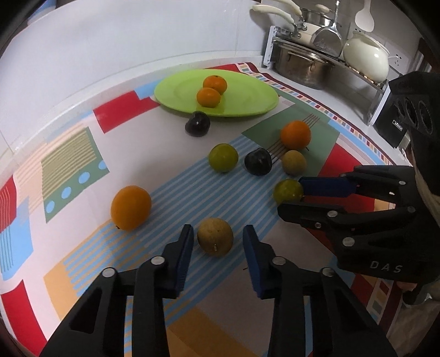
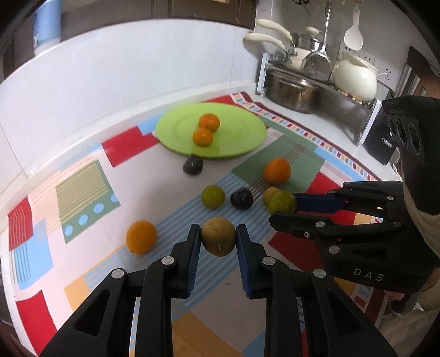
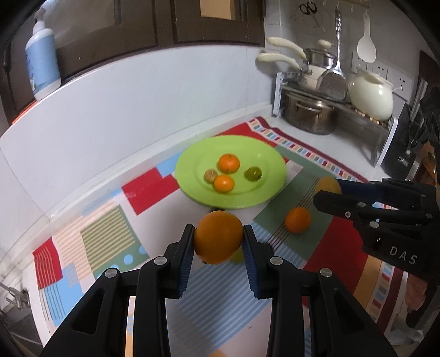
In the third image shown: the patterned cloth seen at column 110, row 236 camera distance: 24 centimeters
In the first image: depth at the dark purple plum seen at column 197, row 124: 18 centimeters
